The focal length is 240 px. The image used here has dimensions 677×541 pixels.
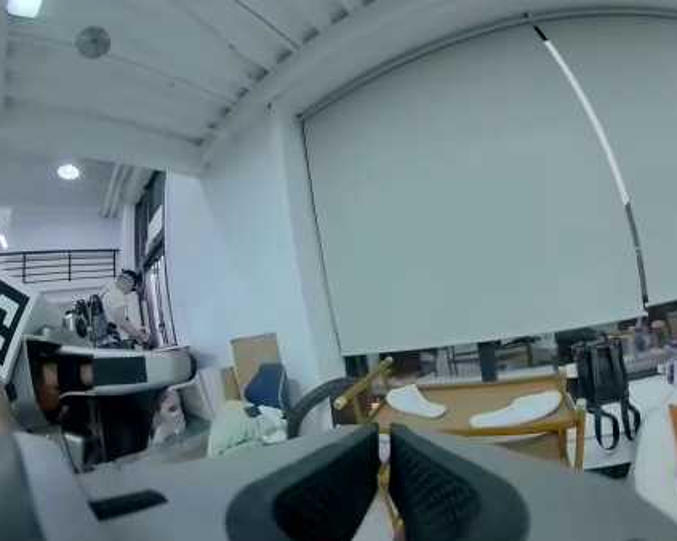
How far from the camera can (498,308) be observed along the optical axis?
100.3 centimetres

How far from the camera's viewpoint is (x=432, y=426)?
1.948 ft

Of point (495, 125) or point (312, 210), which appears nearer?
point (495, 125)

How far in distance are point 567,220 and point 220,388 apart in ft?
9.05

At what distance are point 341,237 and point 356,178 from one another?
1.292ft

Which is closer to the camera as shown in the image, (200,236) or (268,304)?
(268,304)

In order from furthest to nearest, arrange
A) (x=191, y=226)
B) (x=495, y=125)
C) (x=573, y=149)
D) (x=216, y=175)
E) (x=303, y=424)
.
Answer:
(x=191, y=226) → (x=216, y=175) → (x=303, y=424) → (x=495, y=125) → (x=573, y=149)

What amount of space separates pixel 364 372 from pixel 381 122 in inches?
68.09

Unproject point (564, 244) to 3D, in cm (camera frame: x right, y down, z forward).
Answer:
(102.8, -16.4, 83.5)

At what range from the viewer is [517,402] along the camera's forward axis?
502mm

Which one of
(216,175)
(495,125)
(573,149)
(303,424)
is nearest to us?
(573,149)

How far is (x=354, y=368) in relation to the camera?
1.62m

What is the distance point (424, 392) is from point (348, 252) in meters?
0.98

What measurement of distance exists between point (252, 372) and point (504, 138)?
89.90 inches

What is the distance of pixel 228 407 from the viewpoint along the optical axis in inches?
51.45

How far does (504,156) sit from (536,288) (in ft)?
2.29

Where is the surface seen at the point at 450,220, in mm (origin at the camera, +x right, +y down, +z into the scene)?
(574, -278, 1178)

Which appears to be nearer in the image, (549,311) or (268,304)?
(549,311)

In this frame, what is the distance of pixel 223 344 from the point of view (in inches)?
82.74

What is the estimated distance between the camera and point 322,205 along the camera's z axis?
1.70 meters

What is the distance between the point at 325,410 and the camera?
133.5 centimetres

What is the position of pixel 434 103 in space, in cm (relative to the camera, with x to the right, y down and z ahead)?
(52.5, -102.3, 125.7)

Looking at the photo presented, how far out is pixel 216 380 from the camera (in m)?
1.99
